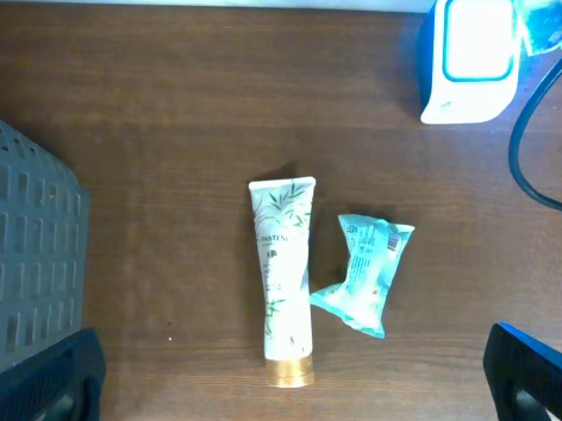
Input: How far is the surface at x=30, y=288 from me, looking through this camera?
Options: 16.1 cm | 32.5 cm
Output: 32.5 cm
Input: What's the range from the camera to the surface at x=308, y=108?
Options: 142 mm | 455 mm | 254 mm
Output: 455 mm
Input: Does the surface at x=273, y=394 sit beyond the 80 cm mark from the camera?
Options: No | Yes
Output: No
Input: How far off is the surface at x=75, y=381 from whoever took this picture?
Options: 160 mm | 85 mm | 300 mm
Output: 85 mm
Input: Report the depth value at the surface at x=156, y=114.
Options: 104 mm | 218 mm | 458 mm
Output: 458 mm
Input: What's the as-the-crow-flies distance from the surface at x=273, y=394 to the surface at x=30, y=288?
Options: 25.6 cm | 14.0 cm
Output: 25.6 cm
